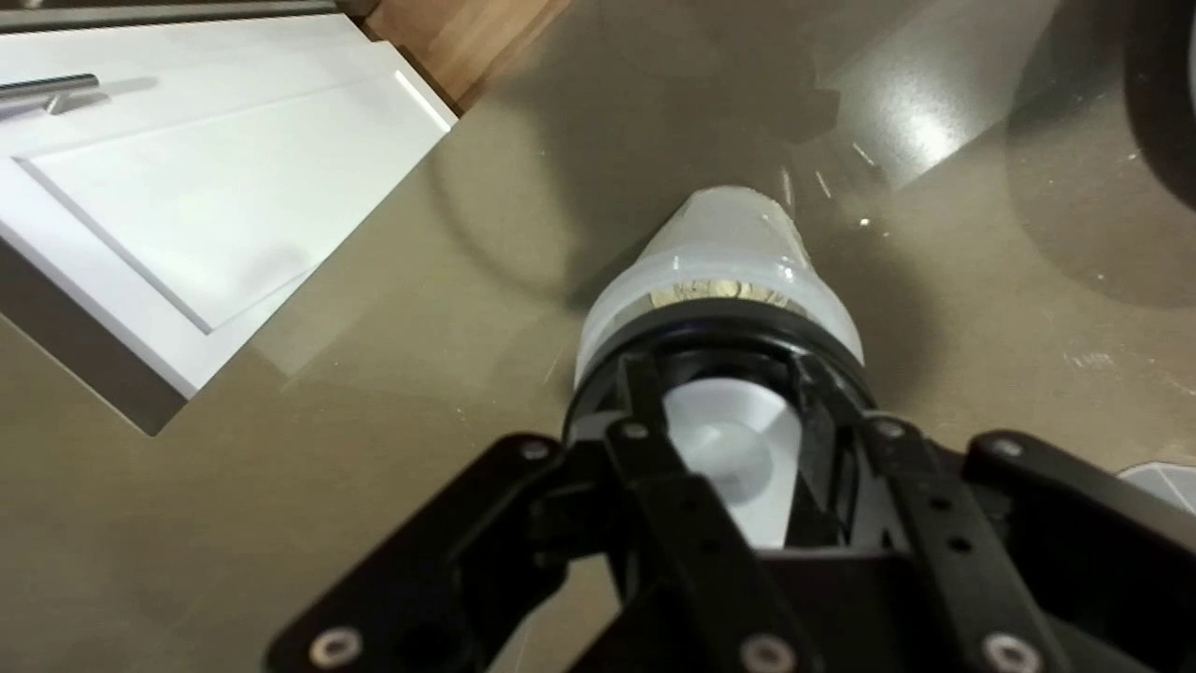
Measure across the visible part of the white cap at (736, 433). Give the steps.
True size: about 4.0 cm
Opposite edges: (694, 381), (792, 502)
Size in pixels = sqrt((792 - 694)^2 + (502 - 381)^2) = 156 px
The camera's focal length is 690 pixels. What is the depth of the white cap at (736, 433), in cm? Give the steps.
Distance from the camera = focal length * true size / size in pixels = 690 * 4.0 / 156 = 17.7 cm
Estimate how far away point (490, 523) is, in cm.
10.0
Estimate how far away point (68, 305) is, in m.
0.40
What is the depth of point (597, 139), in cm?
32.1
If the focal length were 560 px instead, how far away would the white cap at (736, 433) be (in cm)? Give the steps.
Distance from the camera = focal length * true size / size in pixels = 560 * 4.0 / 156 = 14.4 cm
